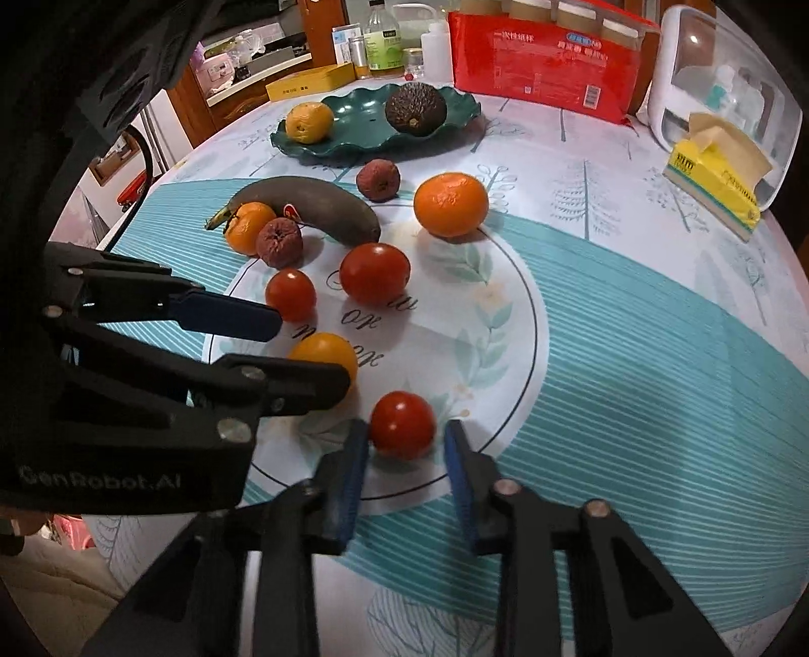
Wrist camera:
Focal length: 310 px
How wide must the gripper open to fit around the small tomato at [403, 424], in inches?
about 1.0 in
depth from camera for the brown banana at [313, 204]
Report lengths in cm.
about 17.7 cm
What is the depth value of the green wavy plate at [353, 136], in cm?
about 27.2 cm
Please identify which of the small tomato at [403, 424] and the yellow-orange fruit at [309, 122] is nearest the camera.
the small tomato
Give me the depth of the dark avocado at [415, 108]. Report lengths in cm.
about 21.2 cm
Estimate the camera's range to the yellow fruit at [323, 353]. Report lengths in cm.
about 12.4 cm
